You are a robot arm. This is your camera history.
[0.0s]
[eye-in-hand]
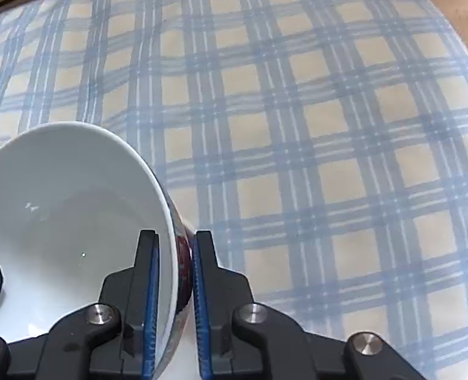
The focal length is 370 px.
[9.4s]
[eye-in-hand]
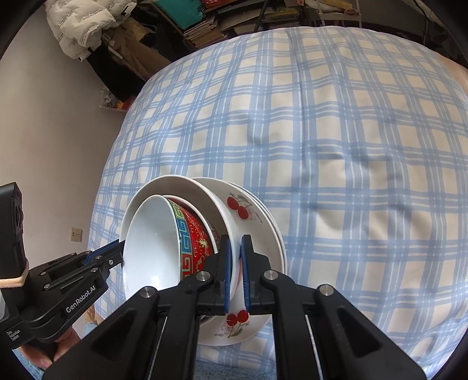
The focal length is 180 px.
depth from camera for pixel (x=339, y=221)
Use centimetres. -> From the viewpoint of this photo, pixel (x=339, y=221) is 14.7 centimeters away.
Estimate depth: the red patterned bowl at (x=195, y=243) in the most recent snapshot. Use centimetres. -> The camera sees the red patterned bowl at (x=195, y=243) in the most recent snapshot at a depth of 11.3 centimeters.
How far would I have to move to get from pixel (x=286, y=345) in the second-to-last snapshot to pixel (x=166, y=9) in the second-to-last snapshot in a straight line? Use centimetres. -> The direct distance between pixel (x=286, y=345) in the second-to-last snapshot and pixel (x=166, y=9) in the second-to-last snapshot works out to 34.5 centimeters.
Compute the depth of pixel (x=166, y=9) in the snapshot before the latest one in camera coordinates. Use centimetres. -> The distance from the camera to pixel (x=166, y=9) in the snapshot before the latest one is 33.4 centimeters.
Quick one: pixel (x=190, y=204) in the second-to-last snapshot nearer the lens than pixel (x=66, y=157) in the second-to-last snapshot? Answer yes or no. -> No.
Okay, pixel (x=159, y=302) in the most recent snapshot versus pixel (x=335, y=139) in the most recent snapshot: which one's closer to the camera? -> Measured from the camera, the closer of pixel (x=159, y=302) in the most recent snapshot and pixel (x=335, y=139) in the most recent snapshot is pixel (x=159, y=302) in the most recent snapshot.
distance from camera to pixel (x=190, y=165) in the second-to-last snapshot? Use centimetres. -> Pixel (x=190, y=165) in the second-to-last snapshot has a depth from the camera of 26.5 centimeters.
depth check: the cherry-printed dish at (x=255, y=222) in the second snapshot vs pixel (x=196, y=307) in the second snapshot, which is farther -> Of the cherry-printed dish at (x=255, y=222) in the second snapshot and pixel (x=196, y=307) in the second snapshot, the camera is farther from the cherry-printed dish at (x=255, y=222) in the second snapshot.
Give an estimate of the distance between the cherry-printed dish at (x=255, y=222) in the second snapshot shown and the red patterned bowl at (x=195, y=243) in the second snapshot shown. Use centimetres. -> Measured point to point, the cherry-printed dish at (x=255, y=222) in the second snapshot shown and the red patterned bowl at (x=195, y=243) in the second snapshot shown are 6.9 centimeters apart.
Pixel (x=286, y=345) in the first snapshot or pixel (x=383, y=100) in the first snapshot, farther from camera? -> Between pixel (x=286, y=345) in the first snapshot and pixel (x=383, y=100) in the first snapshot, the more distant from the lens is pixel (x=383, y=100) in the first snapshot.
